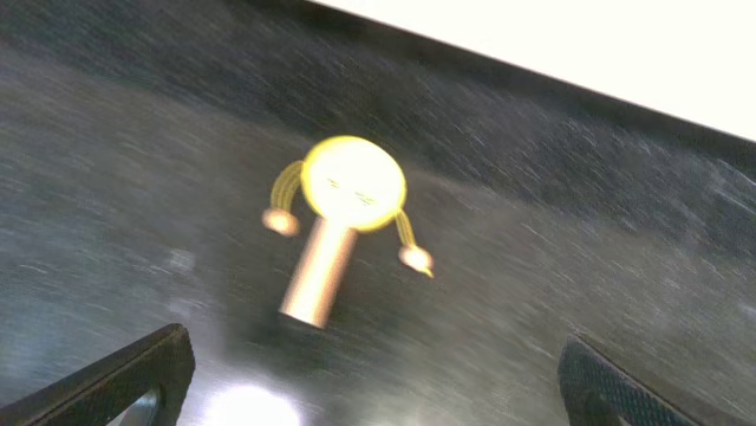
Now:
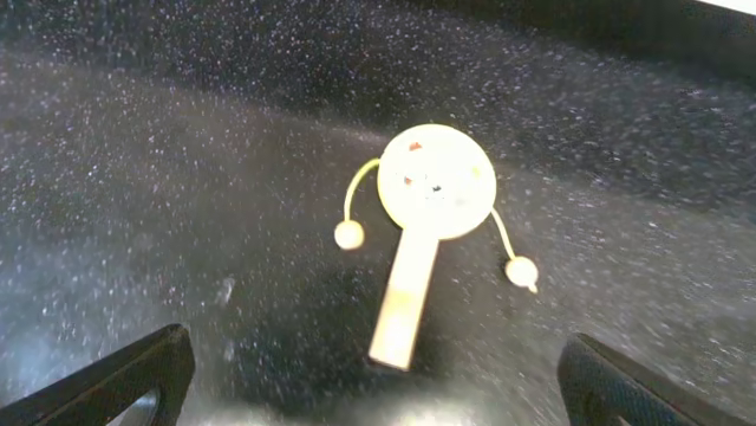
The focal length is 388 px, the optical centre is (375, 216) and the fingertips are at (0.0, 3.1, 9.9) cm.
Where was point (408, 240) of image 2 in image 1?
[327, 227]
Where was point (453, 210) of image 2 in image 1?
[366, 207]
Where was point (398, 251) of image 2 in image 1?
[320, 236]
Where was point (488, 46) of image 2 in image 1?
[410, 79]
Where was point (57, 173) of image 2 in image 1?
[47, 160]
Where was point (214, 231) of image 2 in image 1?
[172, 211]
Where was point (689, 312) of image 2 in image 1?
[550, 298]
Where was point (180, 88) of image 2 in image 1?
[156, 97]
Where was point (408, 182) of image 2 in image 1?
[331, 183]
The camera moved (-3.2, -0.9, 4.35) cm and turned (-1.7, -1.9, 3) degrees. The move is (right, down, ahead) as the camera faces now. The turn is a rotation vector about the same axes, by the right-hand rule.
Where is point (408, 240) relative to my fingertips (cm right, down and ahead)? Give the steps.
Match in image 1: (327, 227)
Lens distortion: small
With the camera's turn undone = (327, 227) rotated by (1.7, 1.9, -3) degrees = (340, 218)
Disparity in x = 340 − 408 = -68 px
Pixels from centre = 340 − 375 = -35 px
Depth = (focal length × move right − pixels from centre × move ahead) / disparity = (388 × (-3.2) − (-35) × 4.35) / (-68) = (-1241.6 − (-152.25)) / (-68) = -1089.35 / (-68) = 16.0 cm
Right of the camera = (x − centre x) × depth / focal length = (408 − 375) × 16.0 / 388 = 1.4 cm
Down from the camera = (y − centre y) × depth / focal length = (240 − 216) × 16.0 / 388 = 1.0 cm
Offset = (right, down, depth) − fingertips = (1.4, 1.0, 16.0) − (0.0, 3.1, 9.9) = (1.4, -2.1, 6.1) cm
Between the fingers? no
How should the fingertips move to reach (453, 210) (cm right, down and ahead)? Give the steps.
Match in image 1: (366, 207)
Lens distortion: small
With the camera's turn undone = (366, 207) rotated by (1.7, 1.9, -3) degrees = (378, 196)
Disparity in x = 378 − 453 = -75 px
Pixels from centre = 378 − 375 = 3 px
Depth = (focal length × move right − pixels from centre × move ahead) / disparity = (388 × (-3.2) − 3 × 4.35) / (-75) = (-1241.6 − 13.05) / (-75) = -1254.65 / (-75) = 16.7 cm
Right of the camera = (x − centre x) × depth / focal length = (453 − 375) × 16.7 / 388 = 3.4 cm
Down from the camera = (y − centre y) × depth / focal length = (210 − 216) × 16.7 / 388 = -0.3 cm
Offset = (right, down, depth) − fingertips = (3.4, -0.3, 16.7) − (0.0, 3.1, 9.9) = (3.4, -3.4, 6.8) cm
Between the fingers? no
